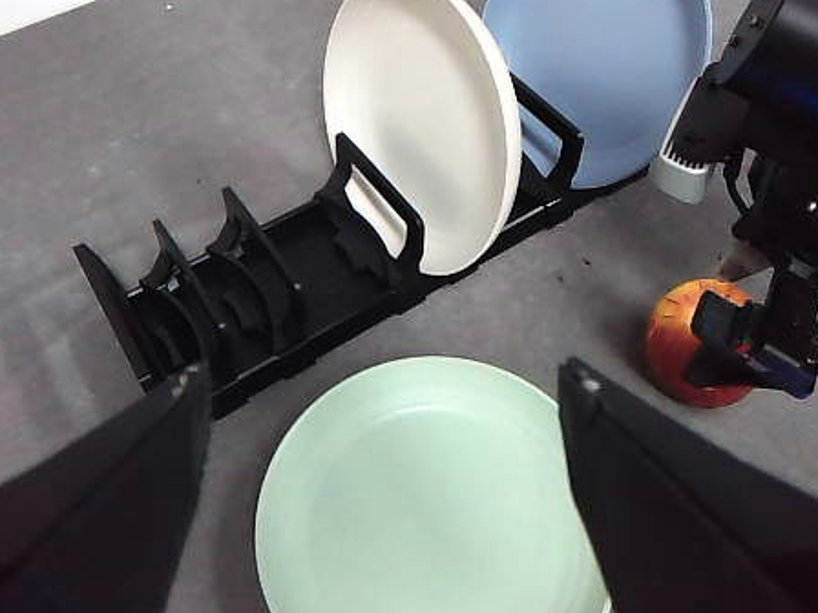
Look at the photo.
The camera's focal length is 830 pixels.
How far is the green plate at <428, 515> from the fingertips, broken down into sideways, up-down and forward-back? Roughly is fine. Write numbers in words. two centimetres to the right / twenty-six centimetres down / twenty-eight centimetres forward
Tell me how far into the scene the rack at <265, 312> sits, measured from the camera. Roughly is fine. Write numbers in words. fifty-five centimetres
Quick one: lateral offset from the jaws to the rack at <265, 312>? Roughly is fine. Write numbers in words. eight centimetres to the left
